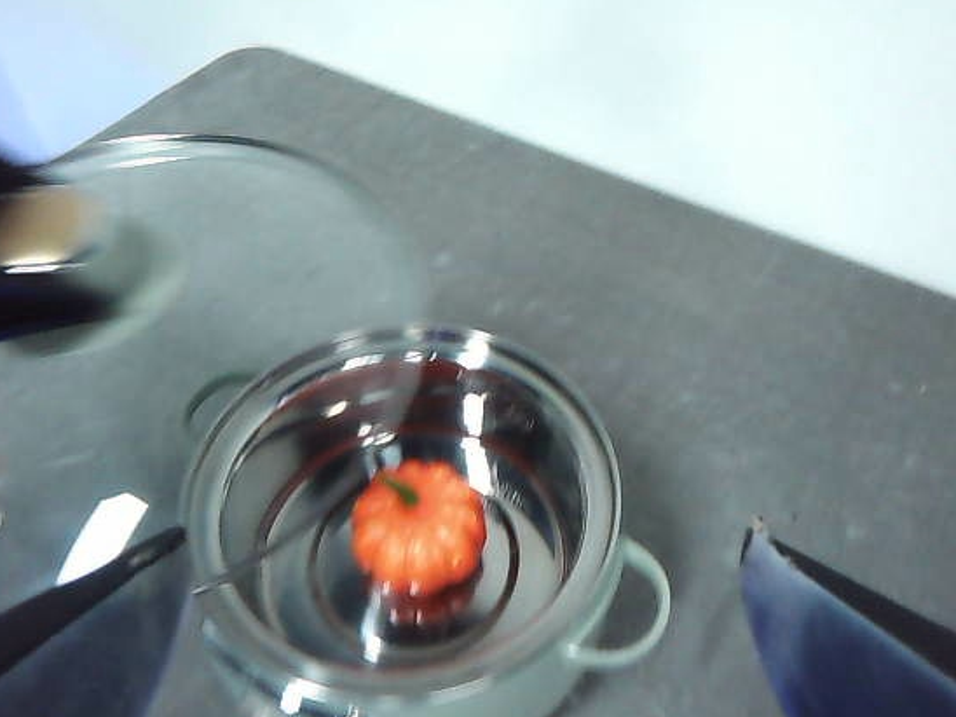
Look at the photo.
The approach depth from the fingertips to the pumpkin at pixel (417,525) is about 27.1 cm.
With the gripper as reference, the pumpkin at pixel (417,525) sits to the left.
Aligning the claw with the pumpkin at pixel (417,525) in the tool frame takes 2.8 cm to the left and 15.6 cm down.
